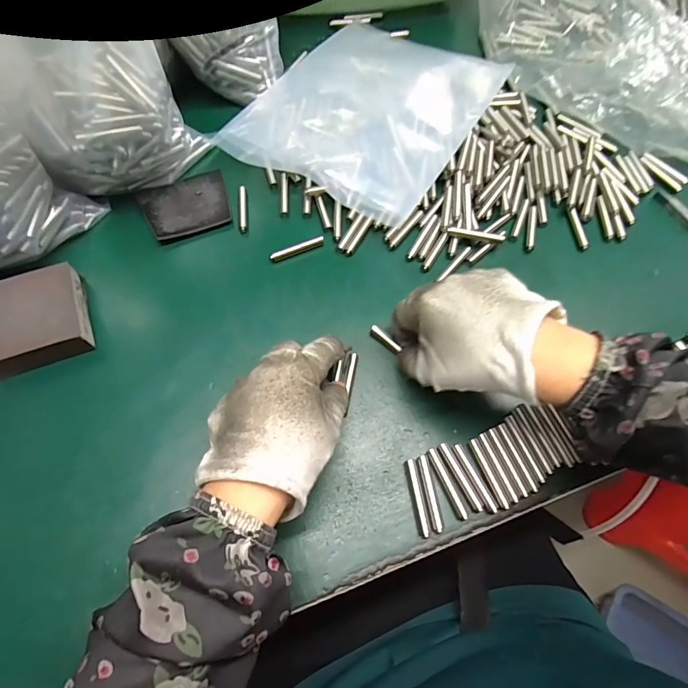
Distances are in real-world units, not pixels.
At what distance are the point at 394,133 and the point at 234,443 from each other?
332 mm

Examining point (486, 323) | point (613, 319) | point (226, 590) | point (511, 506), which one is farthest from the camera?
point (613, 319)

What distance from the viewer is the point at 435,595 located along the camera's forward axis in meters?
0.487

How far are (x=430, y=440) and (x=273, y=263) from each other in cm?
19.6

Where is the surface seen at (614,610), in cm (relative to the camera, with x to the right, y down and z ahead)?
(56.7, 55.9, 88.0)

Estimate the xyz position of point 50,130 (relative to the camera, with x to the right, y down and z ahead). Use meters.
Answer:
(-0.223, -0.162, 0.317)

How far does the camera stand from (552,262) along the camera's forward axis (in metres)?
0.373

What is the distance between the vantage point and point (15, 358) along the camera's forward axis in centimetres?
30.1

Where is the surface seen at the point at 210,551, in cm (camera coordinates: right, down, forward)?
(-6.0, 9.4, 18.9)

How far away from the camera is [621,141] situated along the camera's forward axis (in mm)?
429

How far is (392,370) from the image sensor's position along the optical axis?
32.1 centimetres

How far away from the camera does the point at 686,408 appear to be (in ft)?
0.646

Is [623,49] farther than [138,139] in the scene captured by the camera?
Yes

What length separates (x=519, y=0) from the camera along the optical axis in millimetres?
552

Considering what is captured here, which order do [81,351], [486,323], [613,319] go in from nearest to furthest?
[486,323] < [81,351] < [613,319]

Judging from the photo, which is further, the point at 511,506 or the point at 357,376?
the point at 357,376

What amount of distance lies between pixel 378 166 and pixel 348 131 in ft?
0.156

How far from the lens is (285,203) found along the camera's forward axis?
0.382 m

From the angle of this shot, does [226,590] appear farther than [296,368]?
No

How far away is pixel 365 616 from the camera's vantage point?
1.558ft

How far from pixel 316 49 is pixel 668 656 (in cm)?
121.0

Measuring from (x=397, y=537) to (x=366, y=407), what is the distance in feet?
0.291

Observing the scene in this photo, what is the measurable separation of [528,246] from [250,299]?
0.813ft
